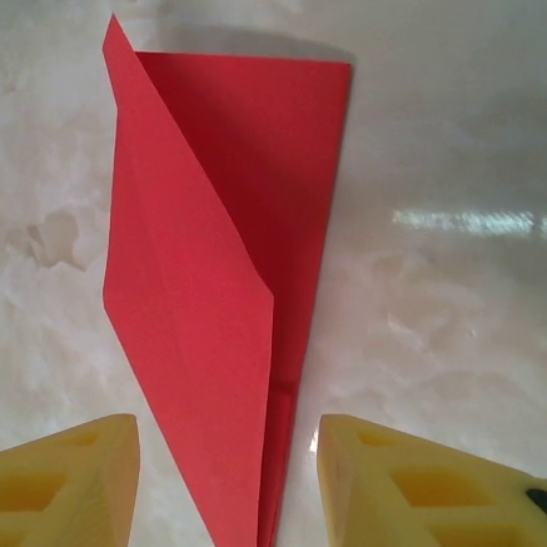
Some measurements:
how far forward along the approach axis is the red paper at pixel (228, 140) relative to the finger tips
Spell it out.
nine centimetres

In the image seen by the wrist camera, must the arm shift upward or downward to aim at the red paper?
up

